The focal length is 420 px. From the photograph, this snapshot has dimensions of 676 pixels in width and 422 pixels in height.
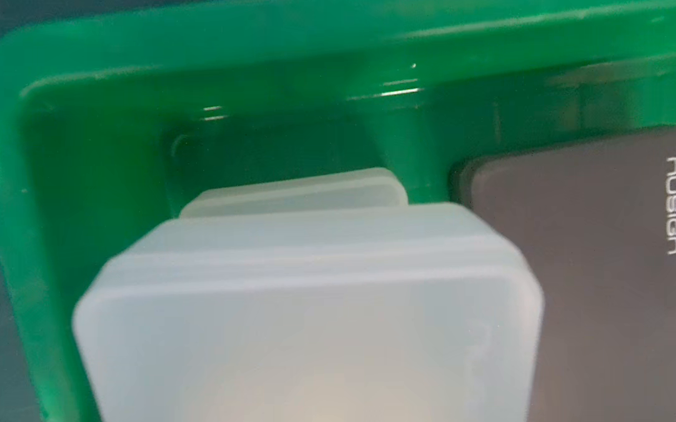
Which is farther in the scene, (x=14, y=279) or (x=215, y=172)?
(x=215, y=172)

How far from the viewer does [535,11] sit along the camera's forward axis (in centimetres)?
8.2

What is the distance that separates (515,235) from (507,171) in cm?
1.7

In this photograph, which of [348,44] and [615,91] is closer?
[348,44]

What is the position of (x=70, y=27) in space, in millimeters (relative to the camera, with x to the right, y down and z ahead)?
(-52, -34, 81)

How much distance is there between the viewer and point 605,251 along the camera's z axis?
12.3 cm

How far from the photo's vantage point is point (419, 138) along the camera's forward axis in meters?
0.142

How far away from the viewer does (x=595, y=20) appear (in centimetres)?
8.6

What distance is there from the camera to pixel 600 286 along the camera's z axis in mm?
125

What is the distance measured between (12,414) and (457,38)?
0.202 meters

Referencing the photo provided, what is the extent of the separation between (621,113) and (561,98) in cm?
2.2

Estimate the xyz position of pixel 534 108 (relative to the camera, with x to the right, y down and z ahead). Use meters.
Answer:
(0.067, -0.033, 0.141)

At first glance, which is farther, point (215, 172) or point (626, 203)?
point (215, 172)

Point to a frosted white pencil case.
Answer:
(308, 391)

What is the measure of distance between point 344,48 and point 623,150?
0.291ft

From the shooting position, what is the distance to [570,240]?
0.402ft

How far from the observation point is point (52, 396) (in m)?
0.097

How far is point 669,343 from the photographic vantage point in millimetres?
129
